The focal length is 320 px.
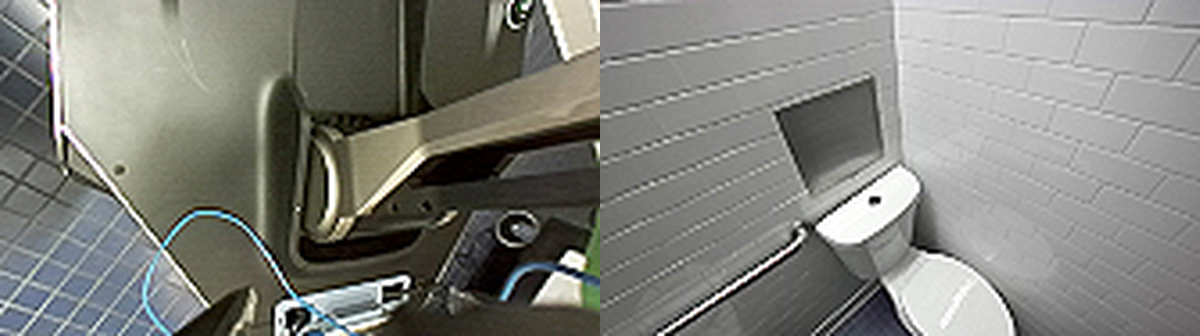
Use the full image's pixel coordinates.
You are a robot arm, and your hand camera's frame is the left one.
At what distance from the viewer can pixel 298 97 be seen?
13.64 inches

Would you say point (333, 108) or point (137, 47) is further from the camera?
point (333, 108)

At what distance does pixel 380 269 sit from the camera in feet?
1.533

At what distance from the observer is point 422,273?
511 mm

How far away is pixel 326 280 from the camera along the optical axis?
0.425 meters

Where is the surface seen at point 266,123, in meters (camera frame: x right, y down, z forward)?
(-0.033, -0.059, 0.355)

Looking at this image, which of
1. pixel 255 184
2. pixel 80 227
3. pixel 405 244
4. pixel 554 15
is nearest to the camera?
pixel 255 184

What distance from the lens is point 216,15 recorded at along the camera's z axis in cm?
31.8

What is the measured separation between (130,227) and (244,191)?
406mm

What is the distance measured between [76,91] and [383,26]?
1.228 feet

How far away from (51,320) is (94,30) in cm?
63.8

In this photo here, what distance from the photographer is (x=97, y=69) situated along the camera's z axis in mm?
285

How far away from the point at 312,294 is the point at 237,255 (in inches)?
4.76

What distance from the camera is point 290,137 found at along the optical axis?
34.5 cm

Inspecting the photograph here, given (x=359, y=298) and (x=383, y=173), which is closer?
(x=383, y=173)

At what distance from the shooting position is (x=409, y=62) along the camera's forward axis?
446 millimetres

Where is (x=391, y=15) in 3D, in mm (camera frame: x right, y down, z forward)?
(132, -222, 441)

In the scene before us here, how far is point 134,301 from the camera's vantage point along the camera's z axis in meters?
0.702

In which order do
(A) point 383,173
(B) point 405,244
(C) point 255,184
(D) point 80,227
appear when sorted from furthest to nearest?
(D) point 80,227 > (B) point 405,244 > (C) point 255,184 > (A) point 383,173

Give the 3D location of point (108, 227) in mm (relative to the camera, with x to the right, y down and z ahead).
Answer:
(-371, 100, 634)

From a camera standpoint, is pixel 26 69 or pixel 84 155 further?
pixel 26 69

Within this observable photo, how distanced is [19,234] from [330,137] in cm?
60.5

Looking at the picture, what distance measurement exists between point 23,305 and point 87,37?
0.607 m
